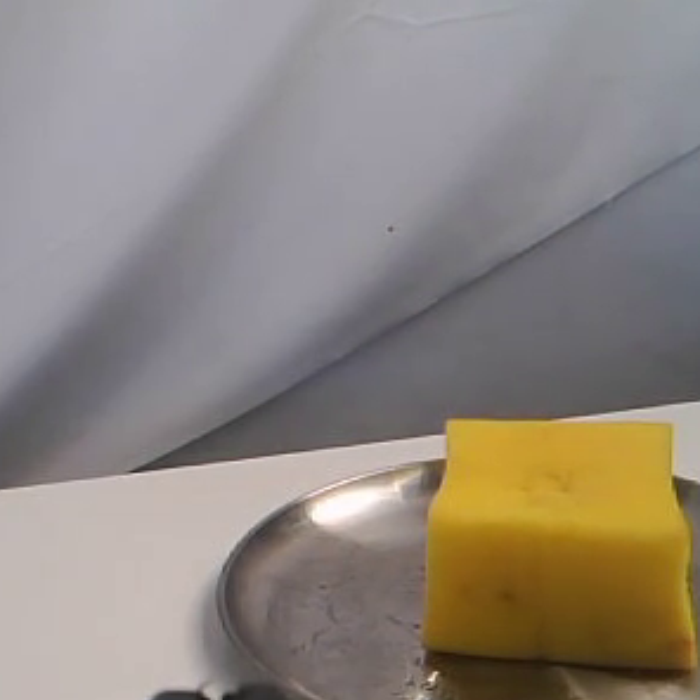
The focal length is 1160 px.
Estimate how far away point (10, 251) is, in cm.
67.9
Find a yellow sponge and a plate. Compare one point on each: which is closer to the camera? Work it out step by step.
Yellow sponge: pixel (559, 547), depth ≈ 35.6 cm
Plate: pixel (318, 594), depth ≈ 43.5 cm
Comparison: 35.6 < 43.5
Answer: yellow sponge
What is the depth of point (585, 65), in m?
0.646
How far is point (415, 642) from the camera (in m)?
0.398
